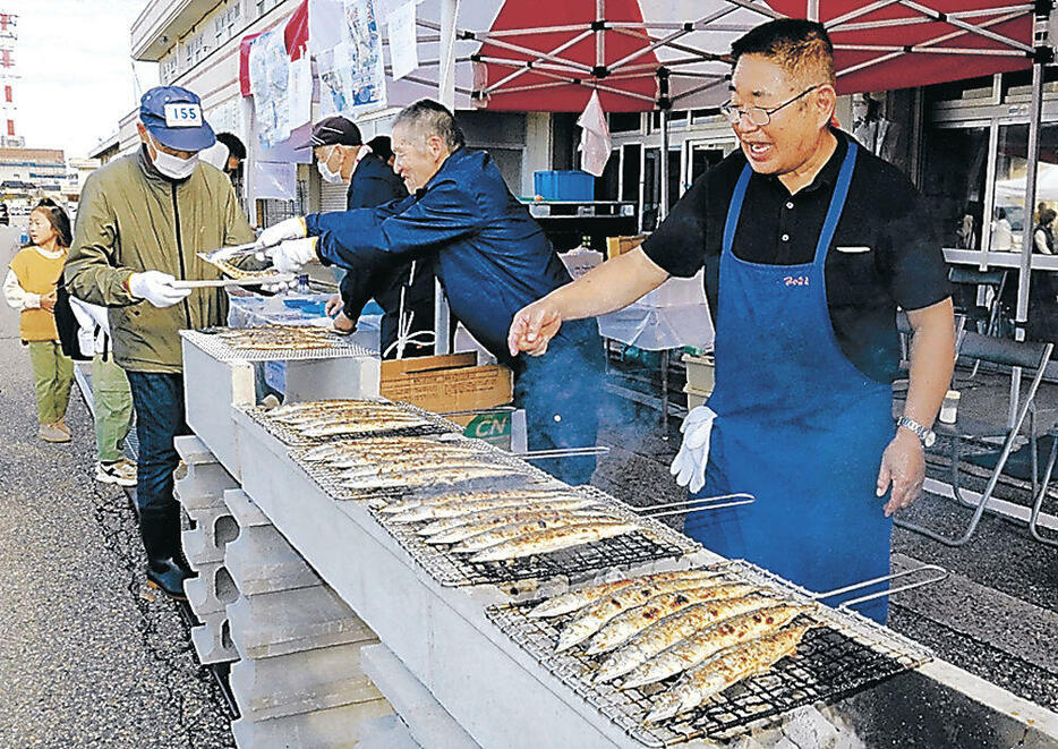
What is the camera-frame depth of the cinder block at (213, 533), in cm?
385.9
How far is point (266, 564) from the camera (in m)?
3.061
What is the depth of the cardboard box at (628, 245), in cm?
710.2
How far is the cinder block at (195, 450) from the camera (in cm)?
388.1
